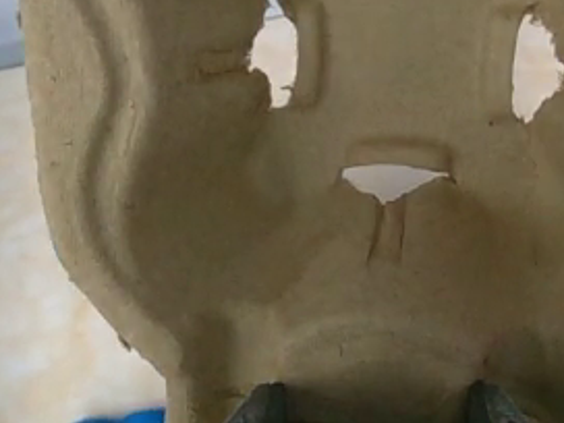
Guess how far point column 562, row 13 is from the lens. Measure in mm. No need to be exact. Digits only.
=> 145
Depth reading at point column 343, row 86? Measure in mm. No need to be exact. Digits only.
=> 165
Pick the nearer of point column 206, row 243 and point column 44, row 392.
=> point column 206, row 243
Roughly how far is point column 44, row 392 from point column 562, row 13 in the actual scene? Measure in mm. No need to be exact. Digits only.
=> 634
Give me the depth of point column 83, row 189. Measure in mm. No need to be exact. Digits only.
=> 139
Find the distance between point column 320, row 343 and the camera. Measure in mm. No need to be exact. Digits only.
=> 142
